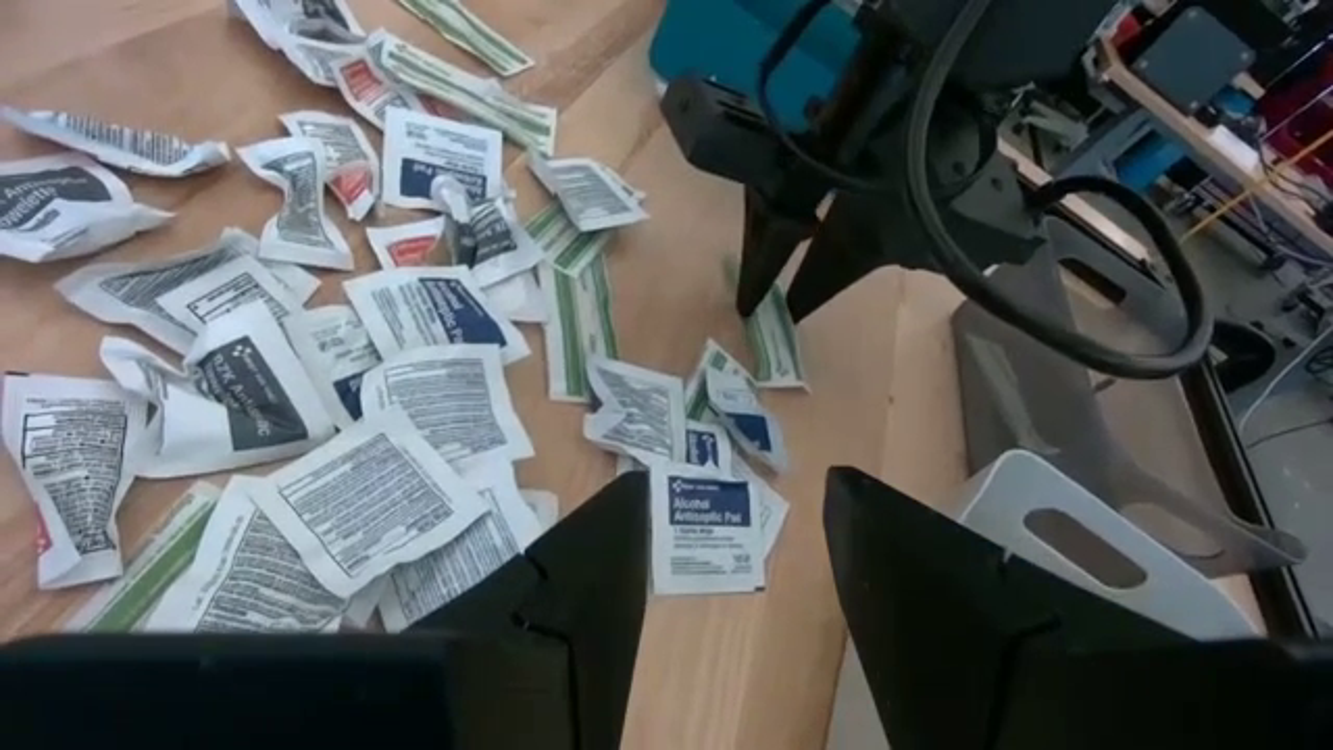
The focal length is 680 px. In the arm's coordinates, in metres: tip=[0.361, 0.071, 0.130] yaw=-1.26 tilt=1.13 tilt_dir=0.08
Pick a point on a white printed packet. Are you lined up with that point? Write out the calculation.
White printed packet: pixel (76, 423)
Where the gripper would land, going straight down: (512, 706)
Gap right in the image ≈ -0.134 m
Gap up in the image ≈ 0.054 m
Image right, in the arm's axes = (cos(yaw), sin(yaw)) = (cos(-1.26), sin(-1.26)) = (0.306, -0.952)
Image up, in the arm's axes = (-sin(yaw), cos(yaw)) = (0.952, 0.306)
Move = gap right · image right + gap up · image up = -0.134 · (0.306, -0.952) + 0.054 · (0.952, 0.306) = (0.010, 0.144) m
Target = tip + move = (0.361, 0.071) + (0.010, 0.144) = (0.371, 0.215) m
Distance to move = √(0.010² + 0.144²) = 0.144 m
Lined up (within 0.02 m)? 0.144 ≥ 0.02, so no
